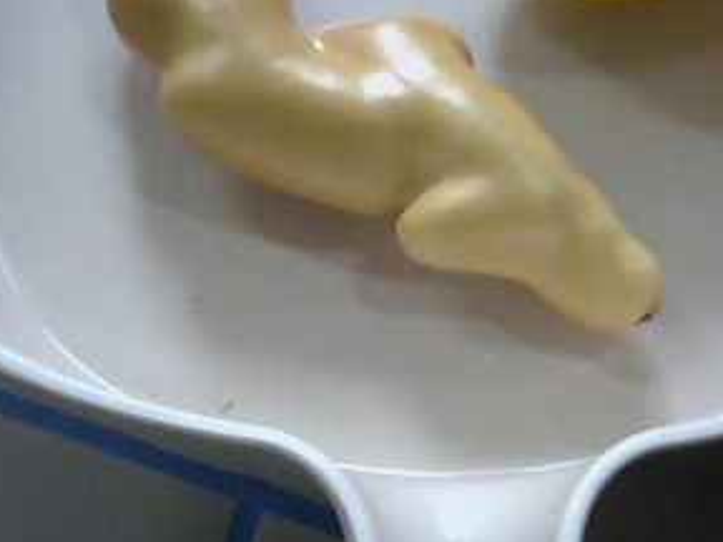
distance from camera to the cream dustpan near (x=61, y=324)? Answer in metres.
around 0.224 m
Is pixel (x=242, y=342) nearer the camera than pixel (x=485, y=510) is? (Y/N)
N
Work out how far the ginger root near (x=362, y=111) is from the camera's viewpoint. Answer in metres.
around 0.211 m
